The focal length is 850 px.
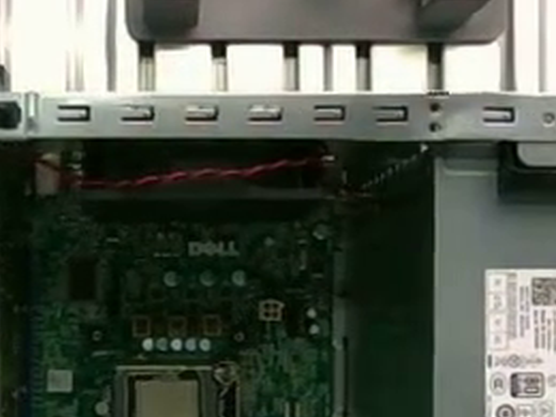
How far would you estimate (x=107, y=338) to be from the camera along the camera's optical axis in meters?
0.435

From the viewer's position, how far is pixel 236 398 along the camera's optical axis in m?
0.439

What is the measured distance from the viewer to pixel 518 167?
31.6 cm

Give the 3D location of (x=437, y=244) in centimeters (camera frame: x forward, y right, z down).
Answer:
(31.8, 5.7, 1.4)

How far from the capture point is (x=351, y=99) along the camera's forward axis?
30.4 centimetres

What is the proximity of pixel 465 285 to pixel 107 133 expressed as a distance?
14.0cm

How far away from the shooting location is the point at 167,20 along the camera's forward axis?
0.454 meters

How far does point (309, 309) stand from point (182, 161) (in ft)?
0.534

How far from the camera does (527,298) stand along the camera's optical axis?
32.0cm

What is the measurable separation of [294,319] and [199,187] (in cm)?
16.2

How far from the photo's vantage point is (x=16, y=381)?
385 mm

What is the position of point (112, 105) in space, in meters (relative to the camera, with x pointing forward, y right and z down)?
(0.292, -0.057, -0.035)

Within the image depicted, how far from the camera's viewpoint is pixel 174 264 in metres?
0.444

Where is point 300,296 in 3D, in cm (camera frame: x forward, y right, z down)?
(45.2, 1.1, 4.7)

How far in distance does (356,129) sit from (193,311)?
175 mm

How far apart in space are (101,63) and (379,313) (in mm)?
202

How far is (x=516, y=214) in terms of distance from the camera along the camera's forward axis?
0.323 metres

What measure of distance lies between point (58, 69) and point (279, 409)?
0.716 ft
